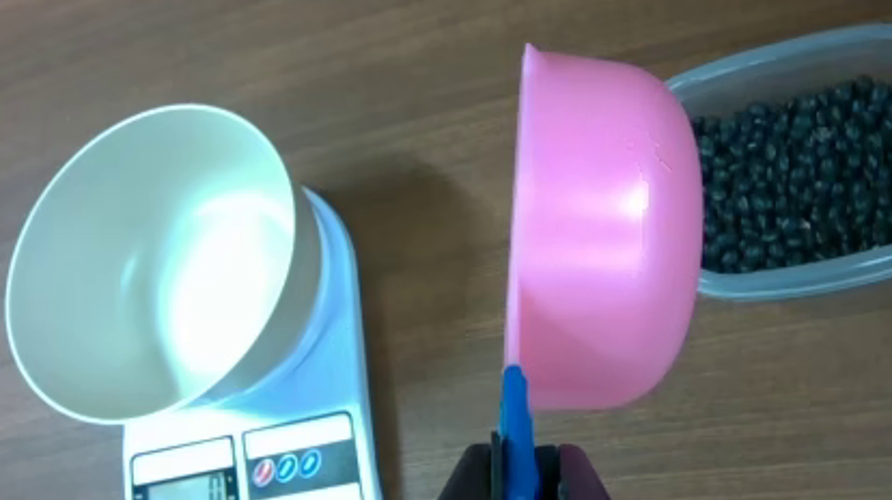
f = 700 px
Input: Determine which of the pink scoop @ (589, 233) and the white scale @ (248, 470) is farther from the gripper's fingertips and name it.
Output: The white scale.
Input: On the screen, to get to the bowl @ (765, 74), which vertical direction does the pink scoop @ (589, 233) need to take?
Output: Up.
Input: Looking at the picture, would you say the pink scoop @ (589, 233) is left or right of the bowl @ (765, 74)?
Output: Left.
Input: Determine whether a 650 millimeters forward translation of the gripper moves the fingertips beyond the point level with the bowl @ (765, 74). (yes/no)
Output: Yes.
